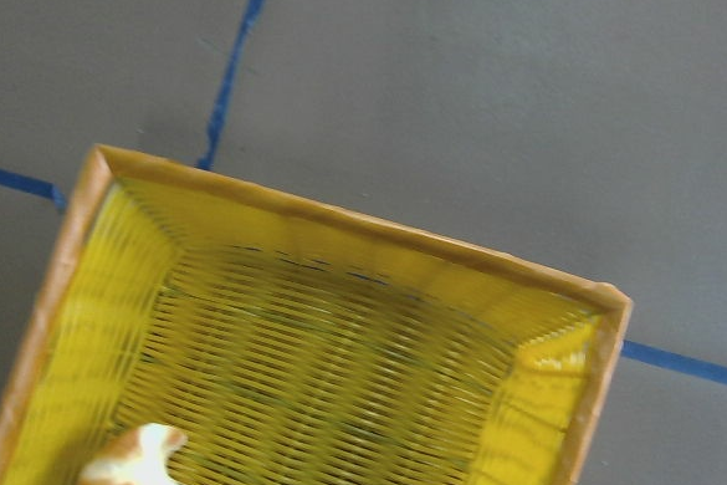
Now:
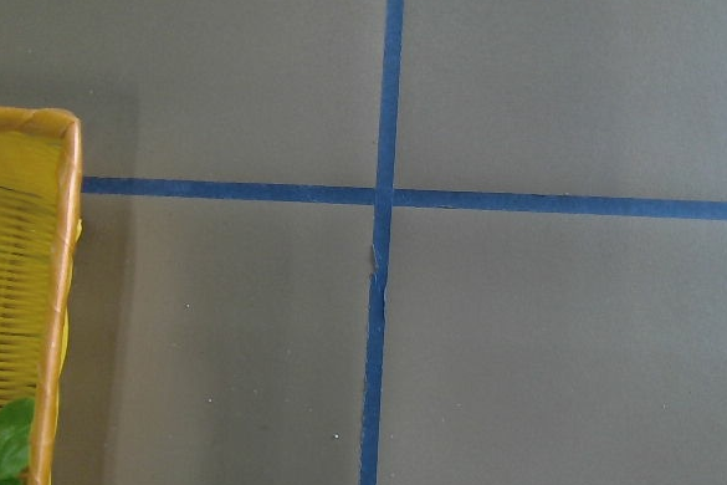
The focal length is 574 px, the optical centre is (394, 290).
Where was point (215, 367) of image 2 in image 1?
out of view
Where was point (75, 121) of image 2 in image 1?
[627, 301]
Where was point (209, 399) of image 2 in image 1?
out of view
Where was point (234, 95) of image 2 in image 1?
[693, 269]
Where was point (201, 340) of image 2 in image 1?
out of view
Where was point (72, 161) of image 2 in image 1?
[616, 337]
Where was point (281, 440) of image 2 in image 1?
out of view
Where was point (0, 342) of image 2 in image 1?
[418, 459]
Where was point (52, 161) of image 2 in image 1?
[565, 318]
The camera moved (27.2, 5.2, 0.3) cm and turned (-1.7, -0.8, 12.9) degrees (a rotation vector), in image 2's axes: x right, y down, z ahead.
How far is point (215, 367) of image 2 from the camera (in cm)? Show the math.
Same point in image 1: out of view, so can't triangulate
Estimated depth ≈ 33.8 cm
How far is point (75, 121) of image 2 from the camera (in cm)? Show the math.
Same point in image 1: (627, 301)
Lens distortion: small
With the camera's turn undone = (627, 301) rotated by (1.7, 0.8, -12.9) degrees = (631, 231)
Parallax in x = 631 - 75 = 556 px
Pixels from centre = 631 - 394 = 237 px
Depth = (focal length * move right - pixels from centre * move ahead) / parallax = (574 * 27.2 - 237 * 0.3) / 556 = (15612.8 - 71.1) / 556 = 15541.7 / 556 = 28.0 cm
